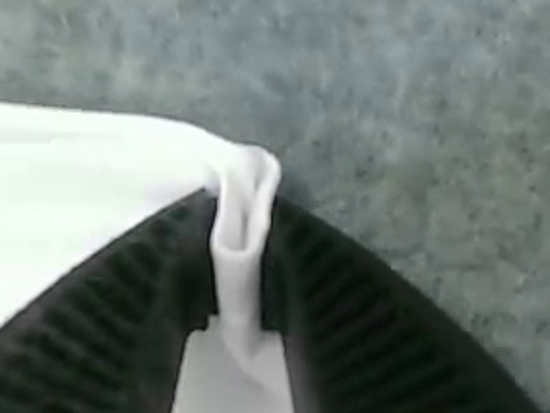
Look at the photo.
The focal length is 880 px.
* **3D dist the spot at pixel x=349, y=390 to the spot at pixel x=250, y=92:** 4.8 centimeters
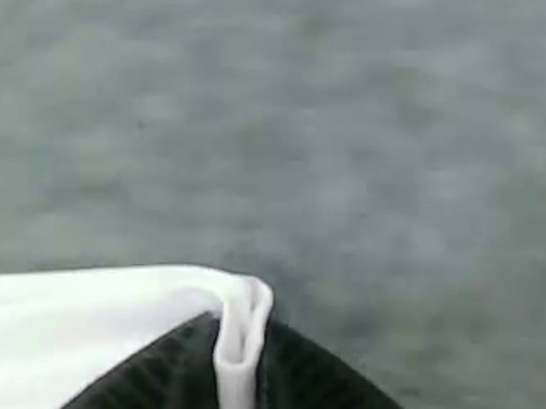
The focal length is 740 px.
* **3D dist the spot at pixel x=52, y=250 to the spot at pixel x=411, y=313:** 6.1 centimeters
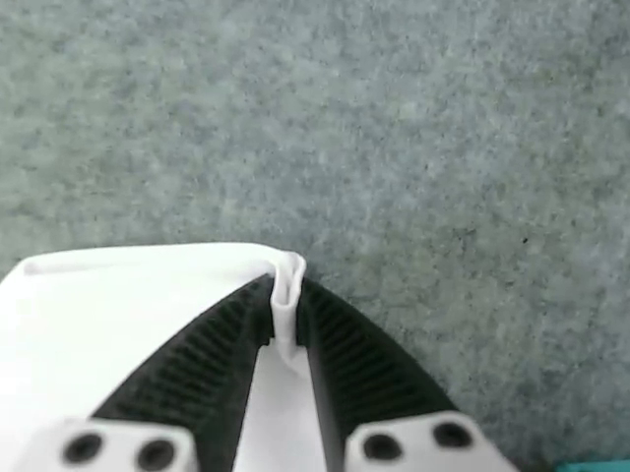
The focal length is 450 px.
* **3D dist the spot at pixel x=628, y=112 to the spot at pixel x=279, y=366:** 12.5 centimeters
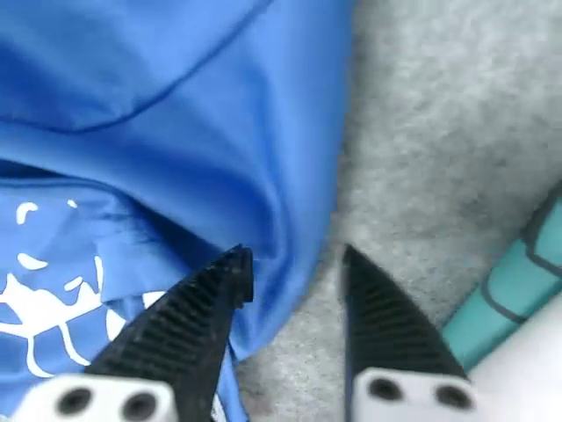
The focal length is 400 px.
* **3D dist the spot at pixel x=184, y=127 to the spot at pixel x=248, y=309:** 7.4 centimeters
